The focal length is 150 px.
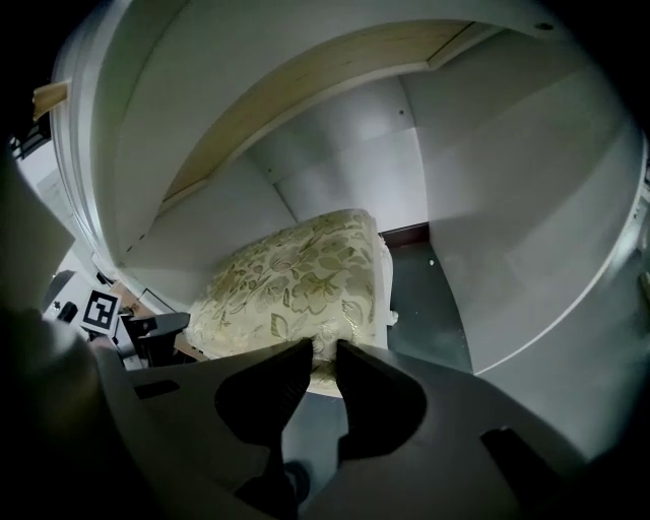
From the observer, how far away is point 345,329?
0.103m

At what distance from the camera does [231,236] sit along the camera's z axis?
0.414 metres

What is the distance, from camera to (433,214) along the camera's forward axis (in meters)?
0.540

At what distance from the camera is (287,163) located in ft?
1.766

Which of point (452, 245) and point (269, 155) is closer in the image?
point (452, 245)

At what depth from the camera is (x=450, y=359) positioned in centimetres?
36.4

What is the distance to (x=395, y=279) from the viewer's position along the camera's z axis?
2.130ft

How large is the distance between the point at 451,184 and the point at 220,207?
65.6cm

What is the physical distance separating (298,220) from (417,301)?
64.9 cm

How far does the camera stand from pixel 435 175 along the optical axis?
0.397 meters

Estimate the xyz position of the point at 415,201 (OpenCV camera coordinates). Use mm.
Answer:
(388, -255, 577)

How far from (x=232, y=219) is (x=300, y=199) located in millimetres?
328

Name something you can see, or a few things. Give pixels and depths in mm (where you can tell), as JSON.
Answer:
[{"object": "cushion", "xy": [295, 274], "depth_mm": 141}, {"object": "table", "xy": [529, 233]}]

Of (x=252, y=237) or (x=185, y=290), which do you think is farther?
(x=252, y=237)

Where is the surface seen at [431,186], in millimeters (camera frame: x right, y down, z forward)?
(388, -274, 464)

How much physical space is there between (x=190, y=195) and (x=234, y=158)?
148mm

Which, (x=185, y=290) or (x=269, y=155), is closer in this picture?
(x=185, y=290)

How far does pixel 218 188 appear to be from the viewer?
15.20 inches
